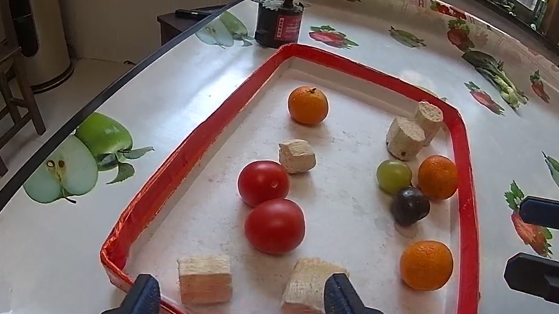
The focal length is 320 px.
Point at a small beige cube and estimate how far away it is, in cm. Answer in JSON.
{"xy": [297, 156], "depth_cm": 21.4}
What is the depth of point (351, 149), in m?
0.254
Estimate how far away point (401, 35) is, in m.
0.494
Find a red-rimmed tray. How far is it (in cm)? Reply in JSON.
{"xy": [464, 251], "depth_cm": 17.9}
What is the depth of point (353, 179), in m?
0.232
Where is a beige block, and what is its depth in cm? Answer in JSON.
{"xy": [204, 279], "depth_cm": 15.5}
